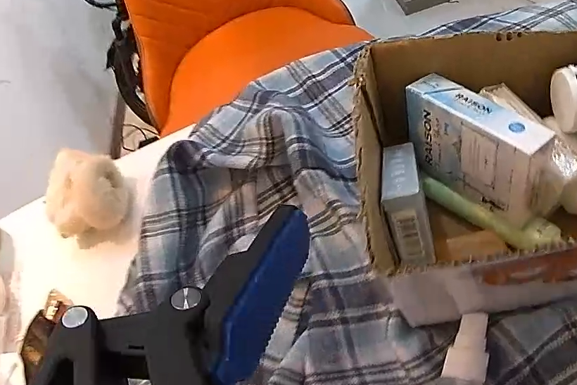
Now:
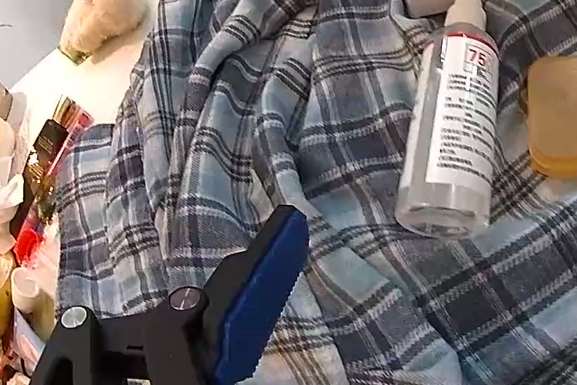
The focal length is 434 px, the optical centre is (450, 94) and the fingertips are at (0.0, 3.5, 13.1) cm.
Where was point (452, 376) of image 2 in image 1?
out of view
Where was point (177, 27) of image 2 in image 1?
[161, 271]
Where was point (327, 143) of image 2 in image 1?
out of view
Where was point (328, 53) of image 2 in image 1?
[321, 367]
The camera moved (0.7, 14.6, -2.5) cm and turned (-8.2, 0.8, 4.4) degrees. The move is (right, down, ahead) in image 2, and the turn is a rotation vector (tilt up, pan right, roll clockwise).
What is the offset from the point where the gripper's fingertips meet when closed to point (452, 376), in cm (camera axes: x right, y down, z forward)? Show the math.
Same point in image 1: out of view, so can't triangulate
Estimated depth ≈ 13.2 cm
Right of the camera ≈ 0.1 cm
Down from the camera ≈ 10.2 cm
From the fingertips = (right, down, depth) - fingertips = (0.1, 10.2, 13.2) - (0.0, 3.5, 13.1) = (0.1, 6.7, 0.1) cm
Between the fingers? no
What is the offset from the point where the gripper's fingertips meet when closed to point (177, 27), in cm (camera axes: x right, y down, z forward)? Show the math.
Same point in image 1: (161, 271)
Lens distortion: too large to triangulate
Estimated depth ≈ 26.0 cm
Right of the camera ≈ -19.3 cm
Down from the camera ≈ -4.7 cm
From the fingertips = (right, down, depth) - fingertips = (-19.3, -4.7, 26.0) - (0.0, 3.5, 13.1) = (-19.3, -8.2, 12.9) cm
Between the fingers? no
